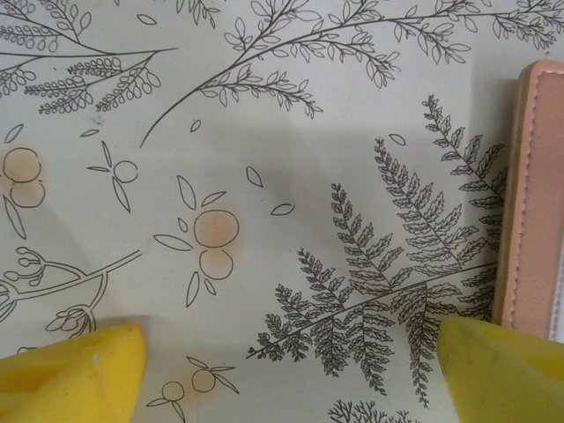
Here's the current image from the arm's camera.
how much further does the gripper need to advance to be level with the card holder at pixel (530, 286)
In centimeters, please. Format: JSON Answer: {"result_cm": 0.8}
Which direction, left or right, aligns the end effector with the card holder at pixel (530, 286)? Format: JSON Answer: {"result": "right"}
